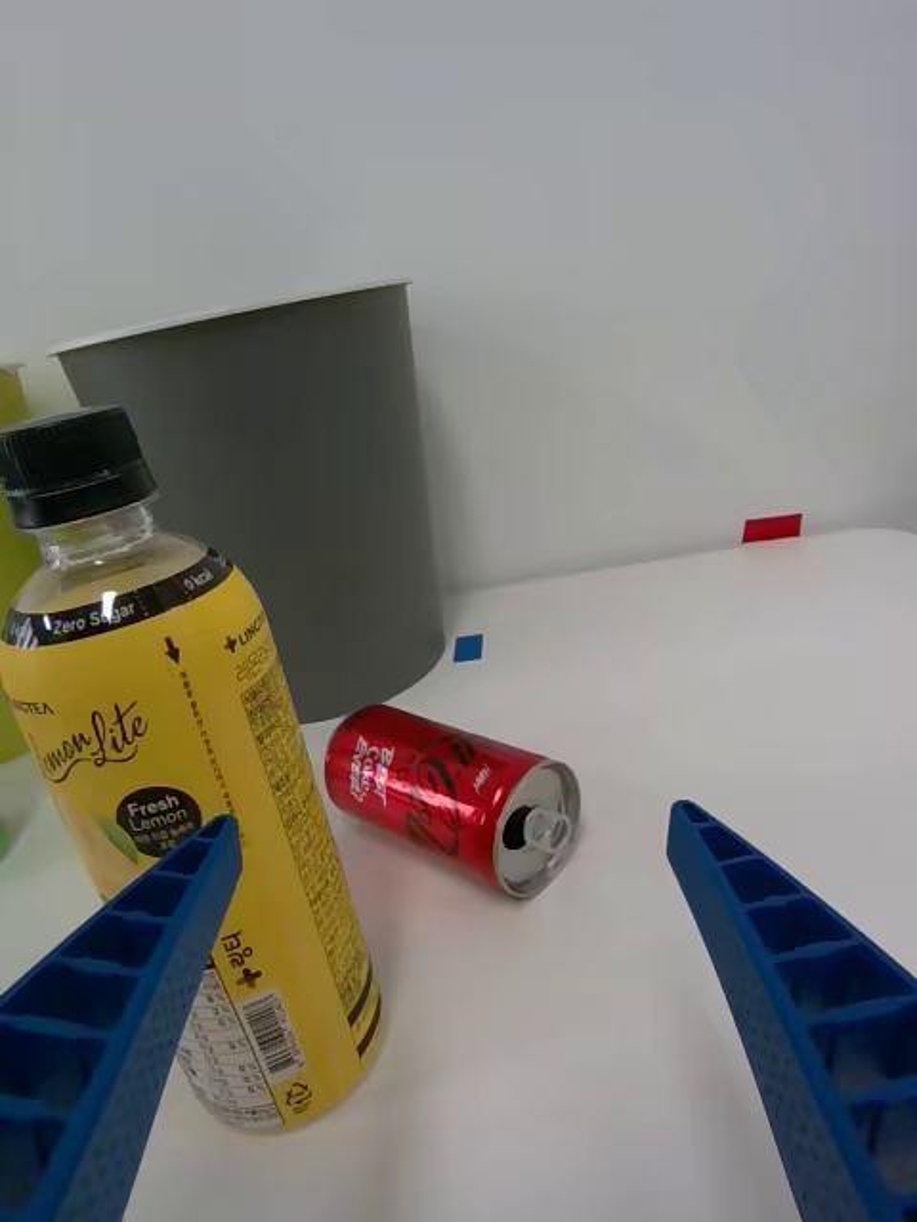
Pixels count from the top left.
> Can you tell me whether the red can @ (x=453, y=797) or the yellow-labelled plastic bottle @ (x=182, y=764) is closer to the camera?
the yellow-labelled plastic bottle
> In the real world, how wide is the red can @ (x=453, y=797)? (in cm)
4.9 cm
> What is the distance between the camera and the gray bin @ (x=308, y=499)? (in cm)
39.2 cm
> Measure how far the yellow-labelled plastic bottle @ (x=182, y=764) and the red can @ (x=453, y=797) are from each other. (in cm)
13.5 cm
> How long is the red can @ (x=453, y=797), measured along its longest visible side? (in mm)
114 mm
